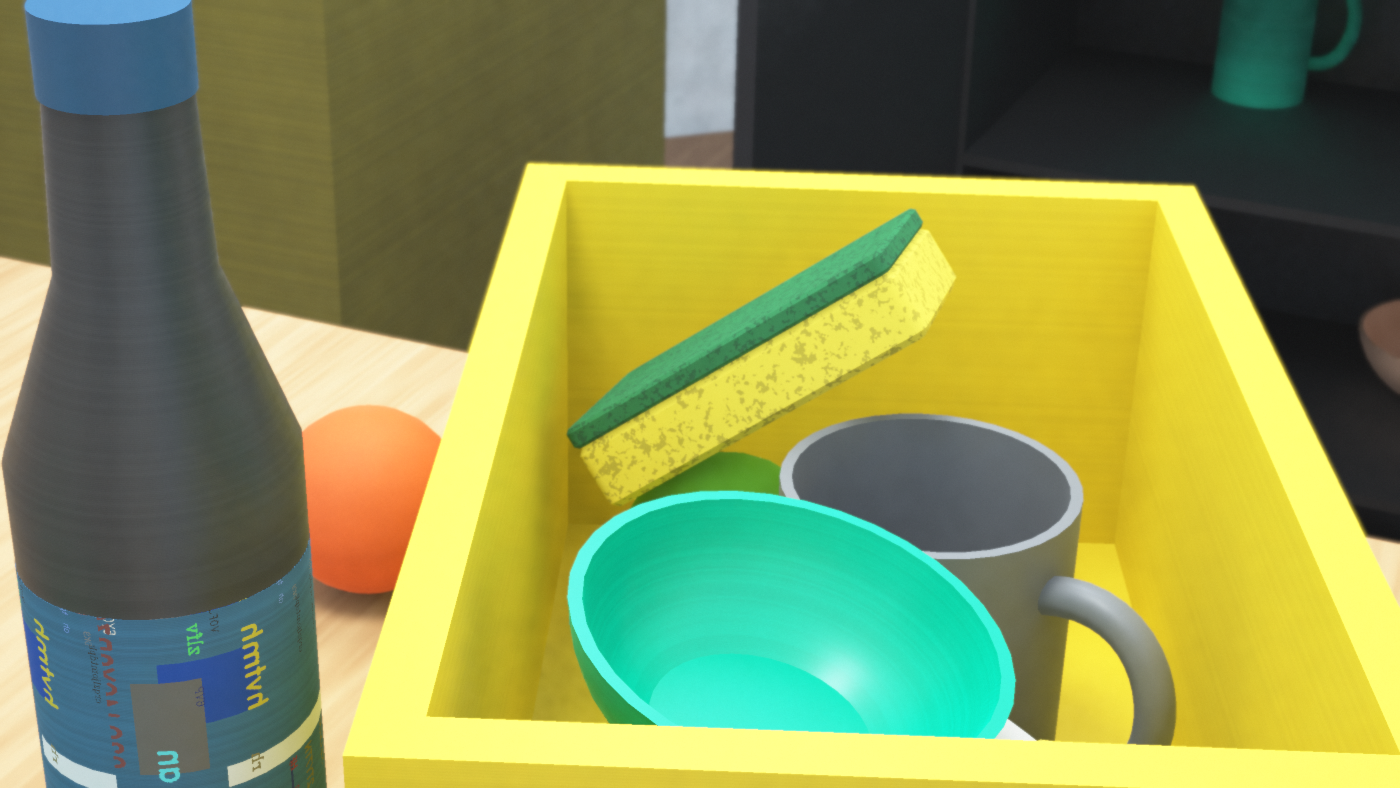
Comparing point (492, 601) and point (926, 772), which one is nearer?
point (926, 772)

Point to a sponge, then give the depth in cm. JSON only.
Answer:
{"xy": [765, 359], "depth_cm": 55.0}

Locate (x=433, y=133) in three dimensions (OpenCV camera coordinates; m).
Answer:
(-0.200, -0.196, 1.594)

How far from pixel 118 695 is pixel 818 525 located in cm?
15.6

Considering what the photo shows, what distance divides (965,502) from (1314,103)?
113.7 cm

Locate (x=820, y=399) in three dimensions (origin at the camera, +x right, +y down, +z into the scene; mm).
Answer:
(37, 2, 657)

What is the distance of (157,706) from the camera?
16.79 inches

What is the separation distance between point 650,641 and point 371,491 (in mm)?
173

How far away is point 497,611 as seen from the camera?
489 millimetres

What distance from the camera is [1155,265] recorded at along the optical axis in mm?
624

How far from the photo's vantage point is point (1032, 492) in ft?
1.80

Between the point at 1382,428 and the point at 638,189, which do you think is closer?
the point at 638,189

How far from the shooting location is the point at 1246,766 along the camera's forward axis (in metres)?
0.37

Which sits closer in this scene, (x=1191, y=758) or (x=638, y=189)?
(x=1191, y=758)

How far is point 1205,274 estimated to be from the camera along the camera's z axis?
1.885ft

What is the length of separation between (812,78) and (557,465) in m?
0.70

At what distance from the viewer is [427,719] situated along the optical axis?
381 mm

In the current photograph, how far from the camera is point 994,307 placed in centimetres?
64.1
